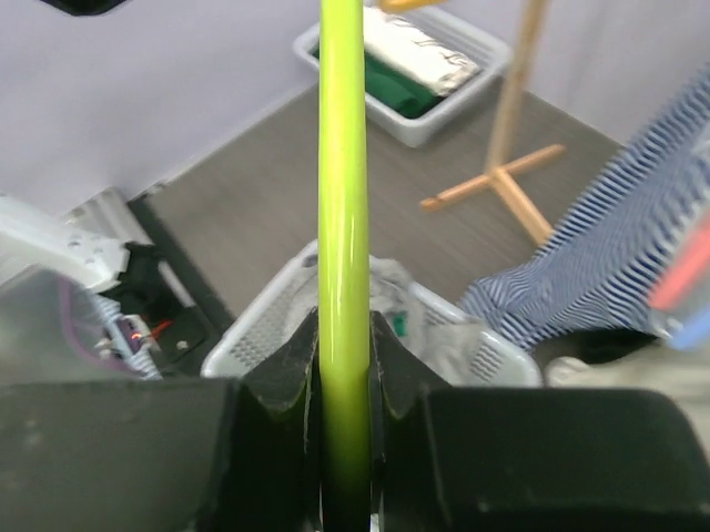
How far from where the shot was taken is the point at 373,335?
111mm

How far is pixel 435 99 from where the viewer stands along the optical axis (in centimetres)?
78.8

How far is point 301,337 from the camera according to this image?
111mm

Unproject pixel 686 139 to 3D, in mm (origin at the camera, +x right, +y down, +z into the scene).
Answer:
(271, -104, 354)

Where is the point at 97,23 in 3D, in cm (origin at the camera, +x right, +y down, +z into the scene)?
(-39.8, -37.1, 65.8)

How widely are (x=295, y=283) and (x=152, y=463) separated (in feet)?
1.838

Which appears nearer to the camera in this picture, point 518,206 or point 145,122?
point 518,206

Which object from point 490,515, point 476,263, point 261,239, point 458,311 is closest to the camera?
point 490,515

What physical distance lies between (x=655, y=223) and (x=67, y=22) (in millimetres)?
789

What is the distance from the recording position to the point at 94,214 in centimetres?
82.7

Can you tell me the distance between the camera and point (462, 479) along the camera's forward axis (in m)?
0.030

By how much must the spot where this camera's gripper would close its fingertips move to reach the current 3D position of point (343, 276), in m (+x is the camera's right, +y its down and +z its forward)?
(0.000, -0.016, -0.053)

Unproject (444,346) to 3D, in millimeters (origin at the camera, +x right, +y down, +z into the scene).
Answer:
(109, 100, 539)

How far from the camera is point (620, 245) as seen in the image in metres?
0.320

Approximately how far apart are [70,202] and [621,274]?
2.961 feet

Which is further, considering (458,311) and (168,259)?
(168,259)

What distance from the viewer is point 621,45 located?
66.1 centimetres

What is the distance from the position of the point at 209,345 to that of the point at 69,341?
0.244 meters

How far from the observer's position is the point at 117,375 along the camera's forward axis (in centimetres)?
66.6

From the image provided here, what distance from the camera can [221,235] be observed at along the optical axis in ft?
2.547

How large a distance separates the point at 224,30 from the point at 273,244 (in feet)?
1.347

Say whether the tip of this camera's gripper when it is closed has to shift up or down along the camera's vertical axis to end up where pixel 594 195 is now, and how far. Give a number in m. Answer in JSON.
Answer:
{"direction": "up", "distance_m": 0.108}

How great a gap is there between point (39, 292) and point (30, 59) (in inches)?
14.99

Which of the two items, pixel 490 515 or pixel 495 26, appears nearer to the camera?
pixel 490 515

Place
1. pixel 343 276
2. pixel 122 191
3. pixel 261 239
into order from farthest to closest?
pixel 122 191
pixel 261 239
pixel 343 276

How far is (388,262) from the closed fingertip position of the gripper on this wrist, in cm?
41.5

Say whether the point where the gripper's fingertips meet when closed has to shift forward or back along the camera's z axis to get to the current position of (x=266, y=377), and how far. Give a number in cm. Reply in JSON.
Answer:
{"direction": "back", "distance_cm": 6.5}
